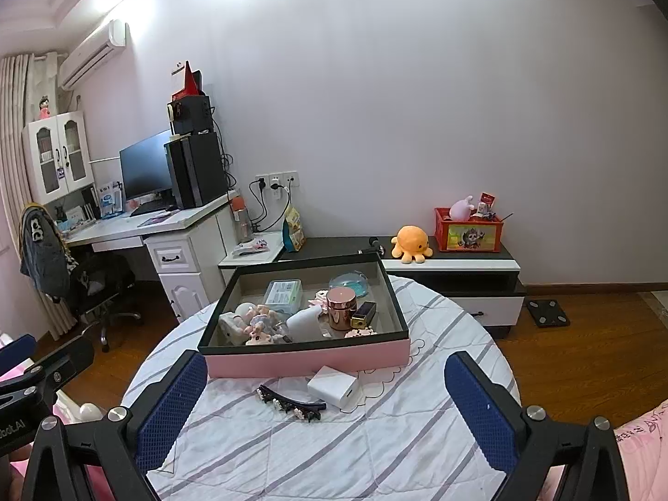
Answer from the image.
Of the two, the orange plush octopus and the black hair clip, which is closest to the camera?
A: the orange plush octopus B: the black hair clip
B: the black hair clip
Of the two, the white charger and the monitor, which is closest to the camera?
A: the monitor B: the white charger
B: the white charger
Of the two, the rose-gold jar and the shallow pink box, which is closest to the camera?
A: the rose-gold jar B: the shallow pink box
B: the shallow pink box
Width across the orange plush octopus, please.
A: 0.282 meters B: 0.169 meters C: 0.470 meters
B: 0.169 meters
Range to the white desk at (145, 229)?
A: 1.192 meters B: 0.551 meters C: 1.753 meters D: 0.811 meters
A: 1.192 meters
